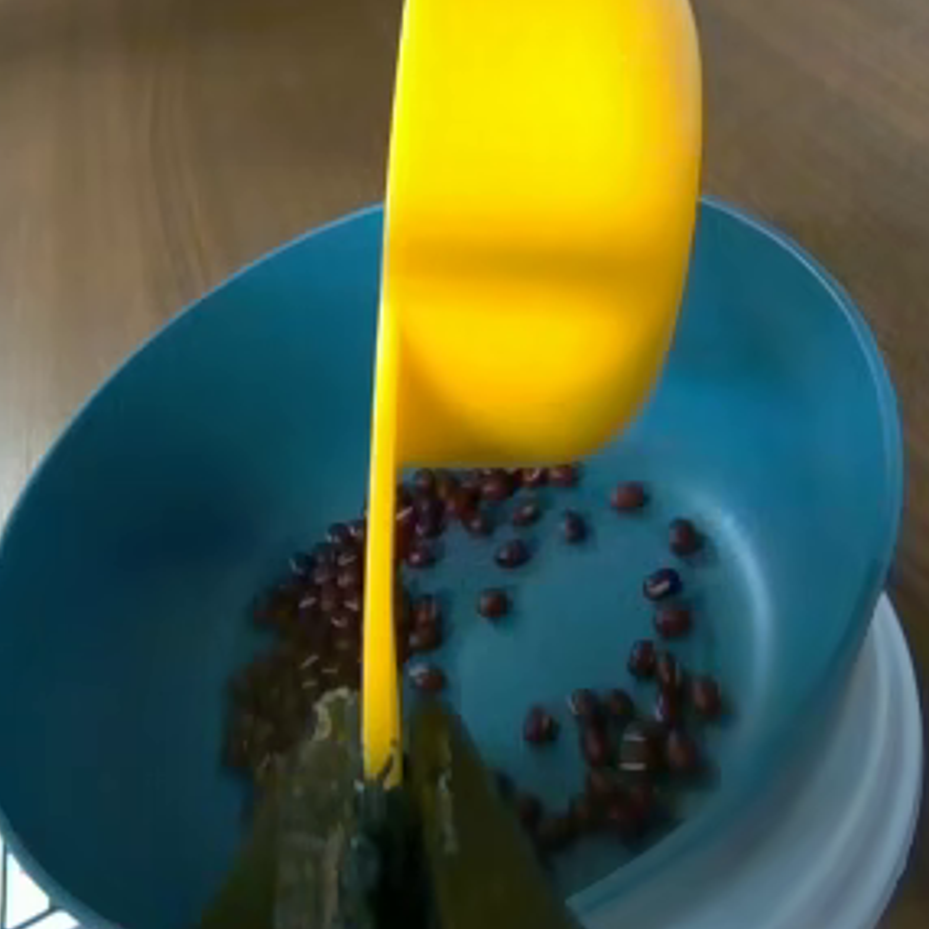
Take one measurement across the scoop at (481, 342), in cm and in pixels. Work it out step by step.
Real size ≈ 2.9 cm
Edges: (376, 335), (665, 356)
Apparent size = √((665 - 376)² + (356 - 335)²) = 290 px
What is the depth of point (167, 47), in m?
0.670
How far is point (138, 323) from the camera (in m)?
0.451
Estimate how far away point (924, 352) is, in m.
0.296
